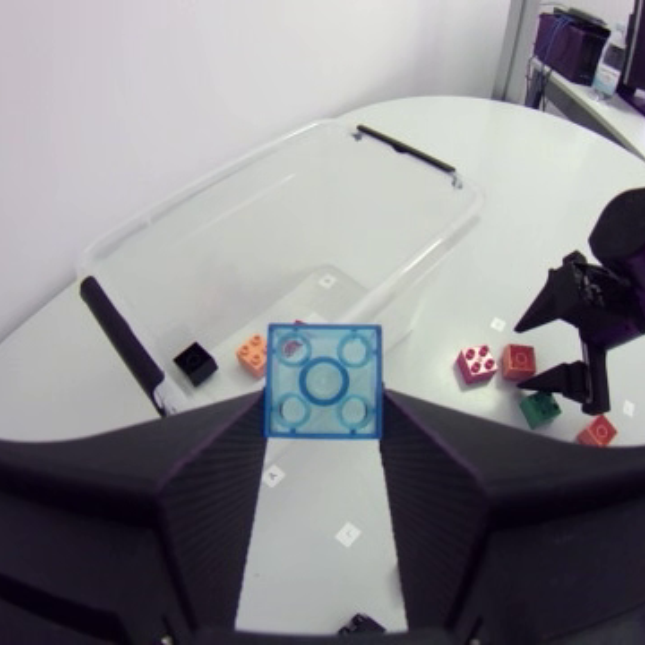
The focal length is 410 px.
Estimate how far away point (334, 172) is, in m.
0.411
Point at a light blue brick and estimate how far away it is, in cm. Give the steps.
Location: (325, 378)
Endpoints: (266, 381), (382, 381)
Size in pixels = 382 - 266 = 116 px
True size ≈ 3.1 cm
Distance = focal length × true size / size in pixels = 410 × 3.1 / 116 = 11.0 cm
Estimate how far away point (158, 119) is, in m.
0.481
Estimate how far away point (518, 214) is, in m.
0.569
